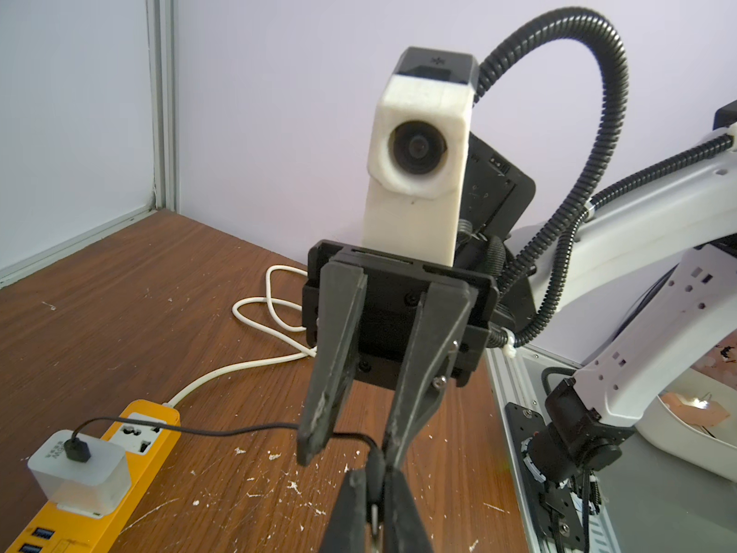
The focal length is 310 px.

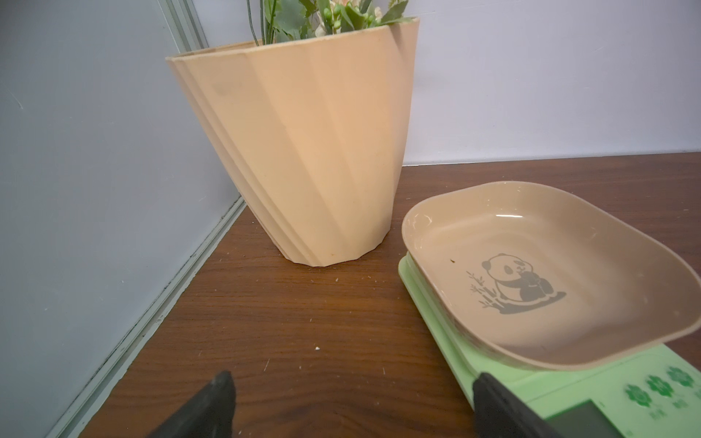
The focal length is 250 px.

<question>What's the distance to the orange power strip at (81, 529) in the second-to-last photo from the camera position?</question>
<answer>220 mm</answer>
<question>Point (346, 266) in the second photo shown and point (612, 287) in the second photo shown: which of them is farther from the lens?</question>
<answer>point (346, 266) in the second photo shown</answer>
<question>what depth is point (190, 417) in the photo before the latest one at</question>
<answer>337 mm</answer>
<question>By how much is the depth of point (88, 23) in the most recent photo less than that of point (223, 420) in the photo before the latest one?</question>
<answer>100 mm</answer>
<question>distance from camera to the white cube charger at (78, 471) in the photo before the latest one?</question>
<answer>209 mm</answer>
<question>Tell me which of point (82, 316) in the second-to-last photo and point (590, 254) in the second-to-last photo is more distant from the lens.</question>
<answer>point (82, 316) in the second-to-last photo</answer>
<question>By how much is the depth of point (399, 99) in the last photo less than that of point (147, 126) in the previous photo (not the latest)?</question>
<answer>378 mm</answer>
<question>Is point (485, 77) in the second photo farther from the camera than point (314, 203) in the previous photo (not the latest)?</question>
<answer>no</answer>
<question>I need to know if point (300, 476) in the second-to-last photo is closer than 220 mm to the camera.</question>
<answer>no</answer>
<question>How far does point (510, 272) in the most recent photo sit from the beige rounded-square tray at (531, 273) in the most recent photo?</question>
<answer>15 mm</answer>
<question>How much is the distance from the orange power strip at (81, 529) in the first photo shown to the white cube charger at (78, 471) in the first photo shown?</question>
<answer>53 mm</answer>
